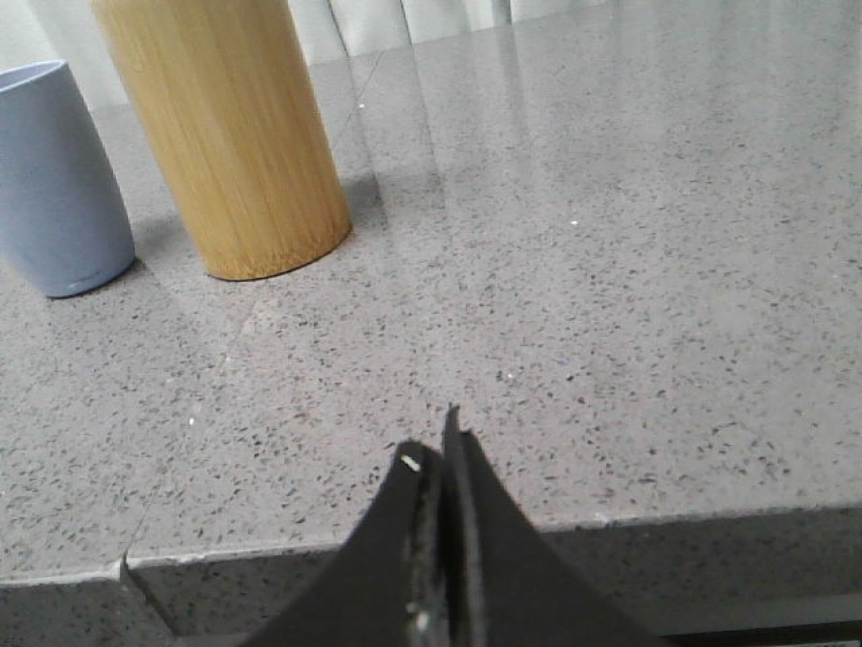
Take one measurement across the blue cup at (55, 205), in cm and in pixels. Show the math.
Real size ≈ 12.3 cm
Opposite edges: (21, 66), (78, 294)
Size in pixels = √((78 − 21)² + (294 − 66)²) = 235 px
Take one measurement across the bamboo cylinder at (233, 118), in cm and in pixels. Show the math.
Real size ≈ 7.7 cm
Opposite edges: (153, 151), (311, 87)
Size in pixels = √((311 − 153)² + (151 − 87)²) = 170 px
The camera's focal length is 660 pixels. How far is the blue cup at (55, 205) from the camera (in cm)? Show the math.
Distance from the camera = focal length × real size ÷ size in pixels = 660 × 12.3 ÷ 235 = 34.5 cm
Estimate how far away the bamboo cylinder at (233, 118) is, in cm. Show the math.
Distance from the camera = focal length × real size ÷ size in pixels = 660 × 7.7 ÷ 170 = 29.9 cm
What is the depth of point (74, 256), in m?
0.34
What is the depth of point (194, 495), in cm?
20.9
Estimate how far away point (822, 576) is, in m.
0.17
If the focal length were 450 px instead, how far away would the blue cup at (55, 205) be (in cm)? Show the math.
Distance from the camera = focal length × real size ÷ size in pixels = 450 × 12.3 ÷ 235 = 23.6 cm
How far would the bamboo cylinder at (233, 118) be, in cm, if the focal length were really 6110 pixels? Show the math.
Distance from the camera = focal length × real size ÷ size in pixels = 6110 × 7.7 ÷ 170 = 276.7 cm
